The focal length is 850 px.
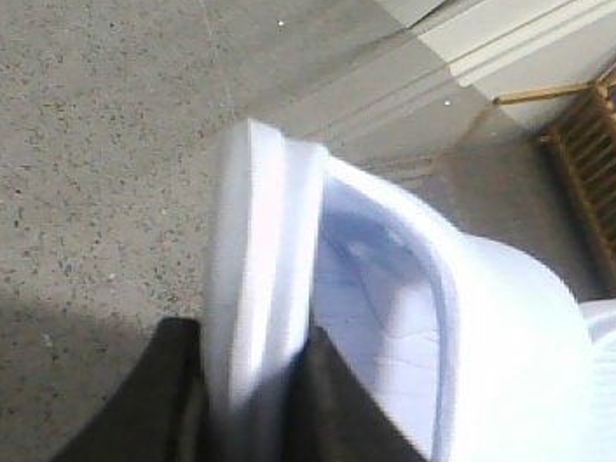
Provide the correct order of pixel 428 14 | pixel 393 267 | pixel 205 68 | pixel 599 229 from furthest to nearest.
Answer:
pixel 599 229 → pixel 428 14 → pixel 205 68 → pixel 393 267

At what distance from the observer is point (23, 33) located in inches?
14.76

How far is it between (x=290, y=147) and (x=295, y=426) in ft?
0.147

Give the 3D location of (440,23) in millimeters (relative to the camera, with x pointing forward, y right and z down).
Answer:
(1057, 163, -256)

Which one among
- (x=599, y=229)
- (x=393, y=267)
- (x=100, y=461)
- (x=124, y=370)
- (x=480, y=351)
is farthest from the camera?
(x=599, y=229)

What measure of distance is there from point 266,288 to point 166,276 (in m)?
0.291

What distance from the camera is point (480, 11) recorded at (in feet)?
3.479

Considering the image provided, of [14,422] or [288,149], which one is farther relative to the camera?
[14,422]

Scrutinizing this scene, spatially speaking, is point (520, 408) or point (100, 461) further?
point (520, 408)

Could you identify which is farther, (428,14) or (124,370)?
(428,14)

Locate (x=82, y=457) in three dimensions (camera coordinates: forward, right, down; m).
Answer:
(0.081, -0.021, 0.021)

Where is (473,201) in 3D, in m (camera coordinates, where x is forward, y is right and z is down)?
(0.982, 0.186, -0.034)

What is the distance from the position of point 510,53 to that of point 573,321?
1028mm

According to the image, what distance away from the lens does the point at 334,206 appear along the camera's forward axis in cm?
16.2

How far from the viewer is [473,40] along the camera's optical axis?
1.127 metres

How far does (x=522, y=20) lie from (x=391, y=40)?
0.247 m

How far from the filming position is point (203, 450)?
107 millimetres

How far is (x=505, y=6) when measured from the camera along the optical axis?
1065 mm

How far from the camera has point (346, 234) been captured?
0.181 meters

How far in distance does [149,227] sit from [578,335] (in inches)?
9.67

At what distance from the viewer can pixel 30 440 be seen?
28.8 centimetres

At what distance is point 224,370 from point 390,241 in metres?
0.074

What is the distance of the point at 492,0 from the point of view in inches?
41.20
